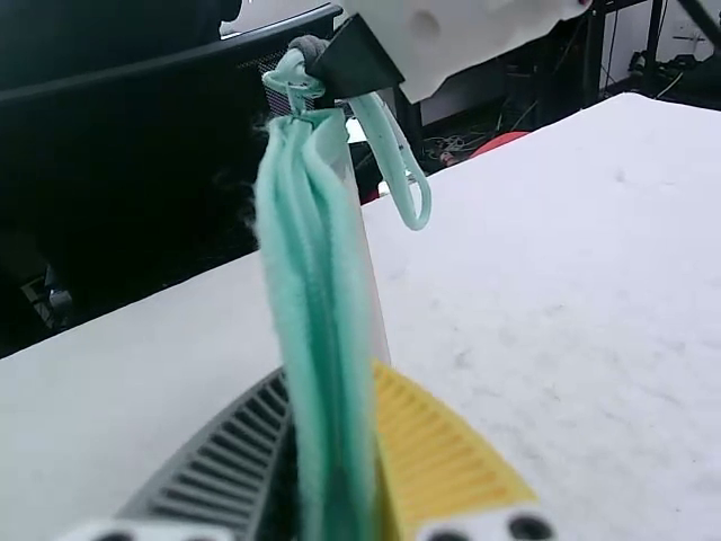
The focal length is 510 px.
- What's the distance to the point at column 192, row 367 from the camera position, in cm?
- Somewhere near 39.8 centimetres.
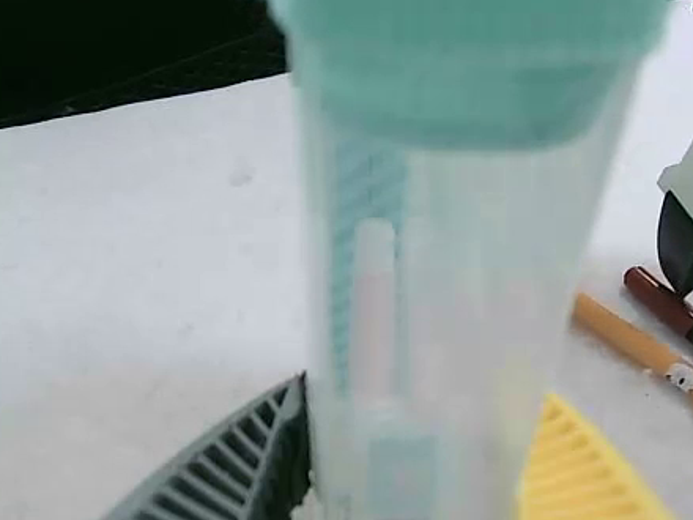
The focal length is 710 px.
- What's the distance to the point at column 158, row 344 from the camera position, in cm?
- Somewhere near 32.2 centimetres.
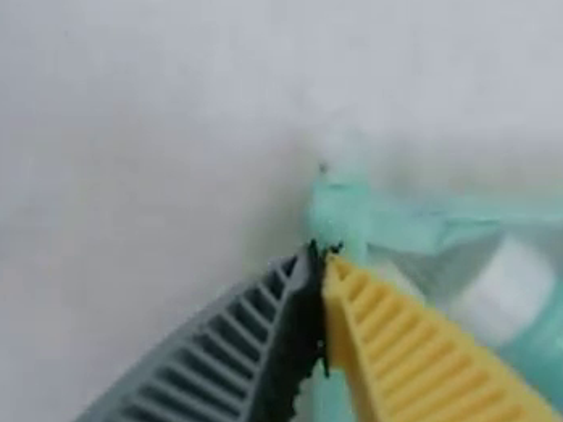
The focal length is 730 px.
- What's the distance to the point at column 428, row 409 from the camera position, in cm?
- Somewhere near 9.5 centimetres.
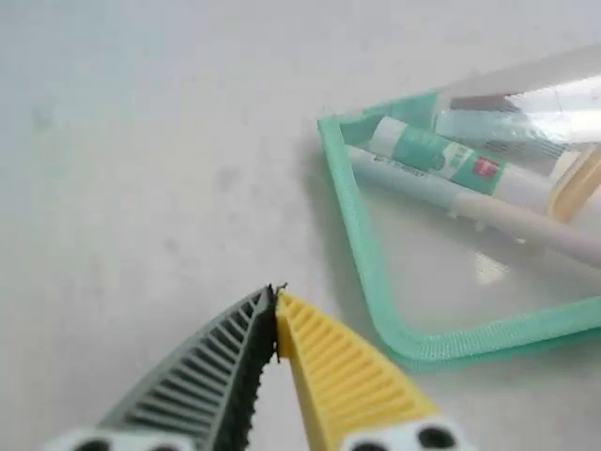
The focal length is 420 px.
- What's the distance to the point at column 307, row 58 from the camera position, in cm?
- Somewhere near 27.9 centimetres.
